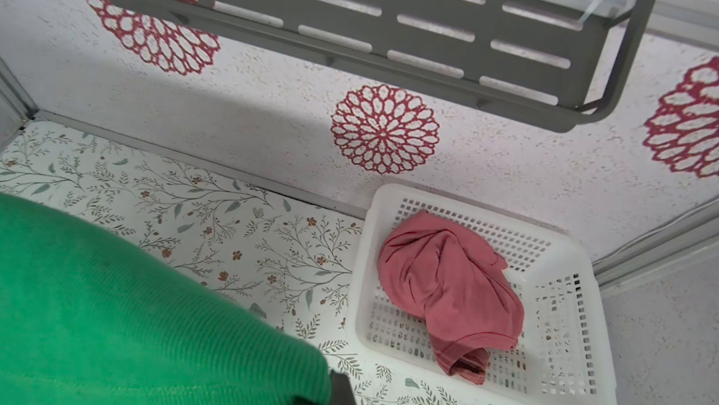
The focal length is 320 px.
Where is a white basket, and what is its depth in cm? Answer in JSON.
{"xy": [550, 379], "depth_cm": 47.3}
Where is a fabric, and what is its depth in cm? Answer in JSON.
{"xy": [443, 281], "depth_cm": 48.8}
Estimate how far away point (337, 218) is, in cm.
60.7
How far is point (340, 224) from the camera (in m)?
0.602
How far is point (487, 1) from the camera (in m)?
0.291
